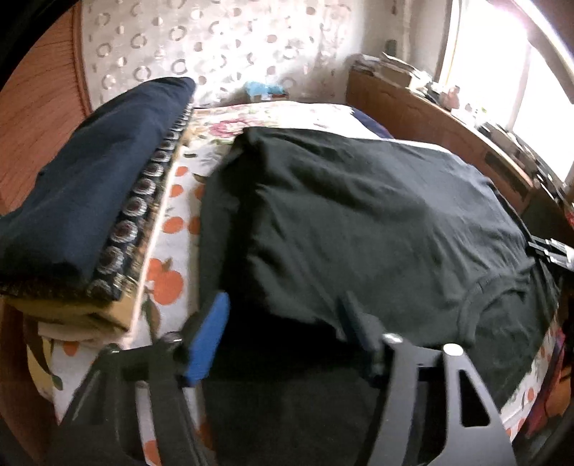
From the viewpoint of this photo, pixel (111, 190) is 94mm away.
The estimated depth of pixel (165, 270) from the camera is 142mm.
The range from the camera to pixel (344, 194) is 201mm.
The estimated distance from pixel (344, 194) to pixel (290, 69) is 1919mm.
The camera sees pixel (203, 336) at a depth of 79mm.
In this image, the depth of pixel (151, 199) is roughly 131mm.
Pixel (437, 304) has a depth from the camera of 136mm.
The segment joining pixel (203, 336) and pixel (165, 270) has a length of 83mm.
